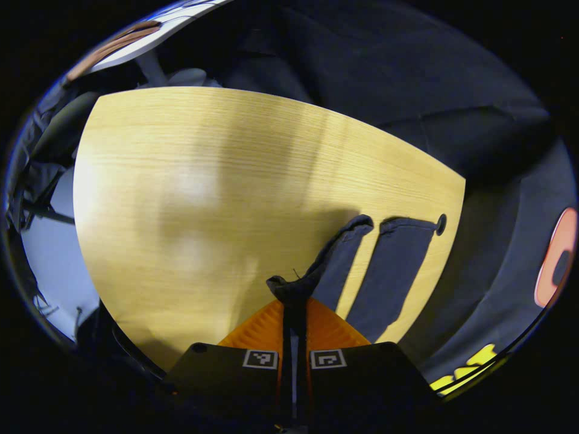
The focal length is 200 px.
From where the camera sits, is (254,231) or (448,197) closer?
(254,231)

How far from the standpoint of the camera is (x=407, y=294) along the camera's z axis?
356 mm

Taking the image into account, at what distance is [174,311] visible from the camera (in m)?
0.193

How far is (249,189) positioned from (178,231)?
0.090 m

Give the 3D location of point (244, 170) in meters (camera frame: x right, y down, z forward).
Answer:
(-0.044, -0.052, 0.179)

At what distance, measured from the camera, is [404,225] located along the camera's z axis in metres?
0.272

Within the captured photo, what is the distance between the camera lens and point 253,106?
0.164m

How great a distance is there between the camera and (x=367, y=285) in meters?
0.282

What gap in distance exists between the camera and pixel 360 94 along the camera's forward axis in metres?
0.491

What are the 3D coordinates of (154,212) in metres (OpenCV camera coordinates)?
(-0.137, -0.006, 0.161)

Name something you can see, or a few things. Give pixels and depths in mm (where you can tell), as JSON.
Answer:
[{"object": "jeans", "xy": [390, 271], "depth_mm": 293}, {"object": "cuff", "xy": [291, 288]}, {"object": "wooden table", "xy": [203, 199], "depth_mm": 175}]

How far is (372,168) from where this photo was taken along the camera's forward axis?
229 millimetres

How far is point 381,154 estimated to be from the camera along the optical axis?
0.229 metres

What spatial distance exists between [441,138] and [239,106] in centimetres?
65.9

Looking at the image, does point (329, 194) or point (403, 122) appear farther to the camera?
point (403, 122)

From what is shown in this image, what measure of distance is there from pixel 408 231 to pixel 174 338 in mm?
430

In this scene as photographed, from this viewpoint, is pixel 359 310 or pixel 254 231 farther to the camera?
pixel 359 310

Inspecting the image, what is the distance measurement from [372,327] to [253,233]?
1.211ft
